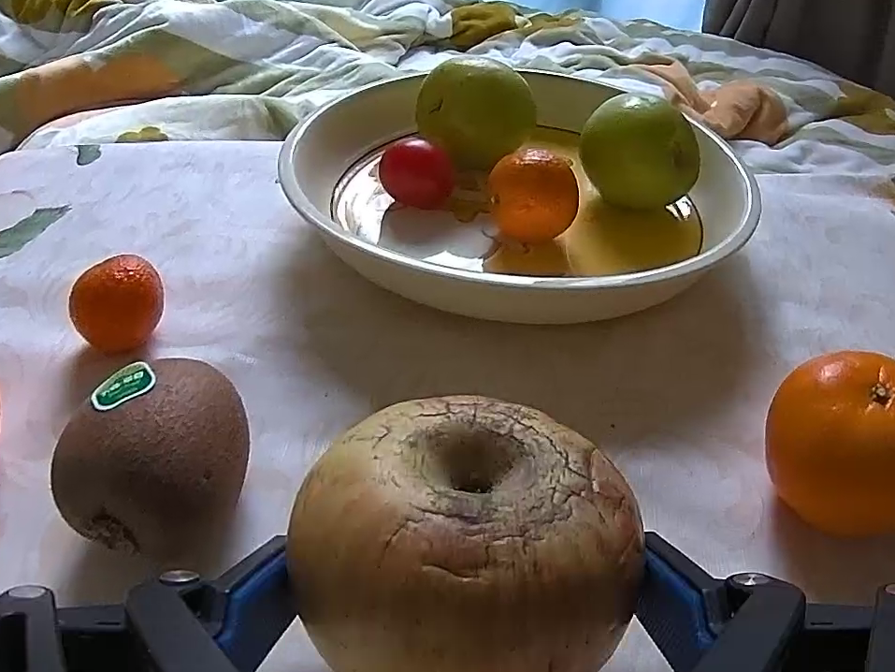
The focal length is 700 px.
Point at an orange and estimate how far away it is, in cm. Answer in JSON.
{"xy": [857, 438], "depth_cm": 16.3}
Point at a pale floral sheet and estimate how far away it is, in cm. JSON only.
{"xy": [877, 248], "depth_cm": 30.2}
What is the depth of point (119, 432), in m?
0.154
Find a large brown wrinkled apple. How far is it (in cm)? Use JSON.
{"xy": [462, 539], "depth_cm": 10.9}
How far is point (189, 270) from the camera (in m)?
0.265
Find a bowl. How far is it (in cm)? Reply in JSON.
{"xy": [322, 151], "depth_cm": 29.2}
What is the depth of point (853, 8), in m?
1.100
